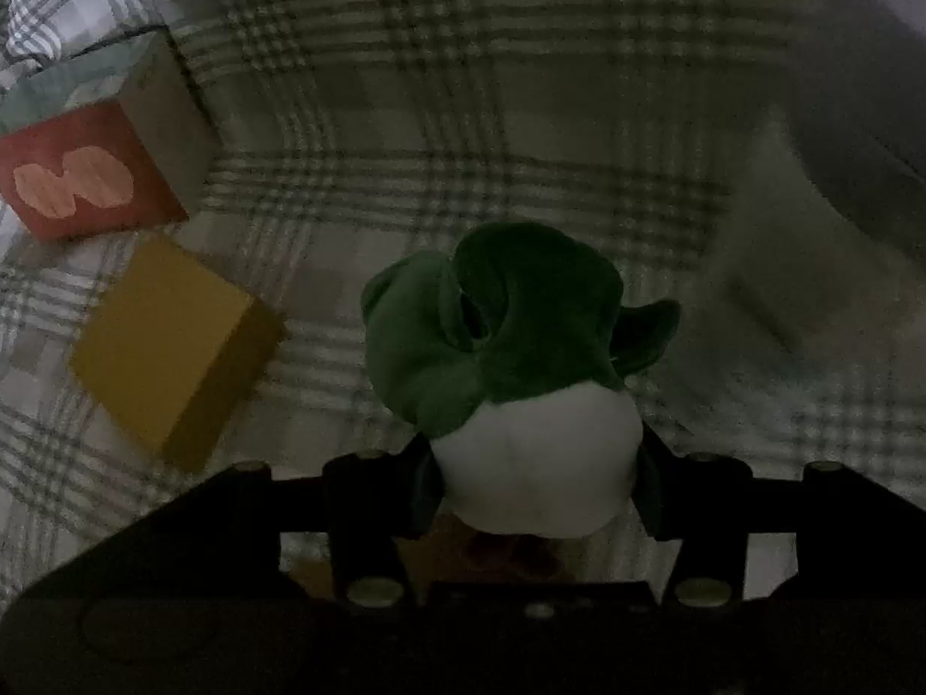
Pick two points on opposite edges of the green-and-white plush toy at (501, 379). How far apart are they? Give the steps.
Physical size ≈ 6.8 cm
Edge pixels: (463, 520), (543, 225)
Apparent size = √((543 − 463)² + (520 − 225)²) = 306 px
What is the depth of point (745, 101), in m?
0.20
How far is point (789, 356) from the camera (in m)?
0.14
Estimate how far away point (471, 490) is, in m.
0.10
